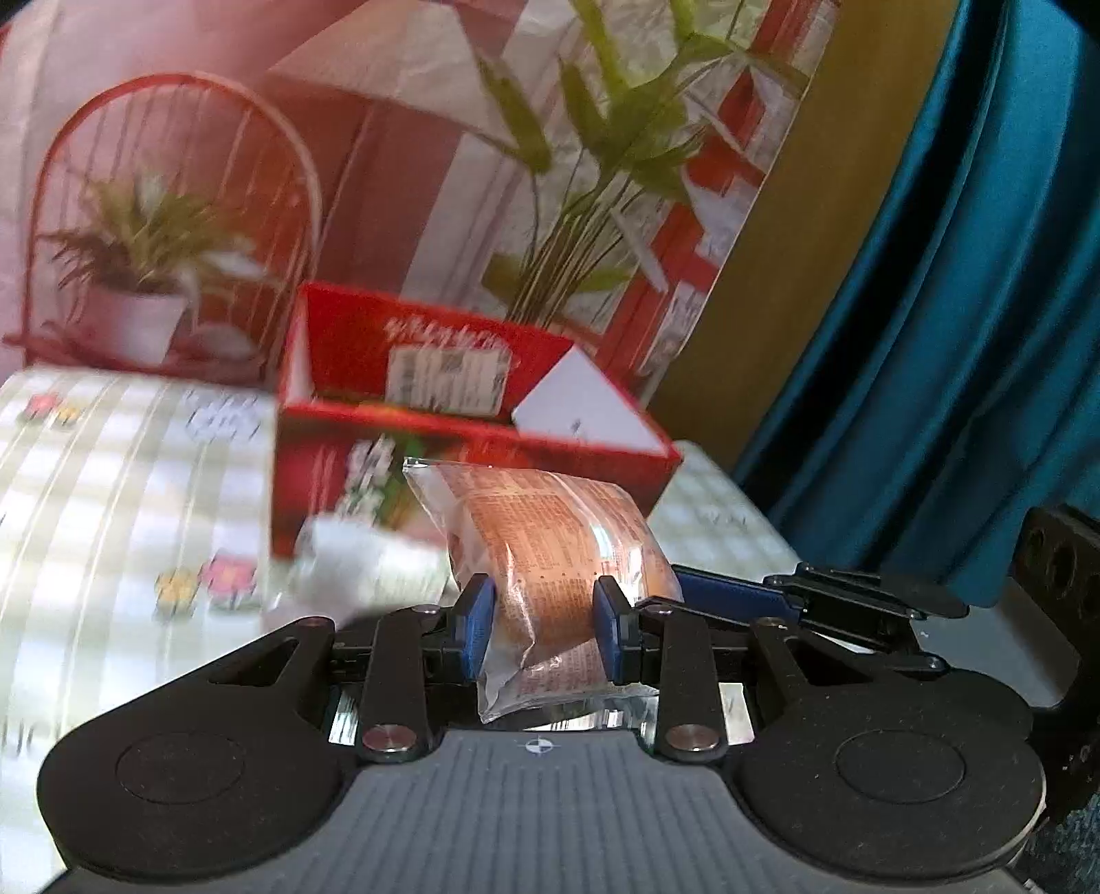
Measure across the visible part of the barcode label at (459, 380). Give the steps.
Physical span ≈ 12.6 cm
Edge pixels: (387, 377), (505, 382)
Span in the image = √((505 − 387)² + (382 − 377)²) = 118 px
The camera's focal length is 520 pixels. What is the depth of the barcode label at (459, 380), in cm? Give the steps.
Distance = focal length × physical span ÷ span in the image = 520 × 12.6 ÷ 118 = 55.5 cm
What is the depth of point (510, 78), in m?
0.421
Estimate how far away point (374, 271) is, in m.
0.516
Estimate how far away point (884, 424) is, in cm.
56.8
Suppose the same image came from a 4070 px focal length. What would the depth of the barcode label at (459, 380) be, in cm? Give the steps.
Distance = focal length × physical span ÷ span in the image = 4070 × 12.6 ÷ 118 = 434.6 cm
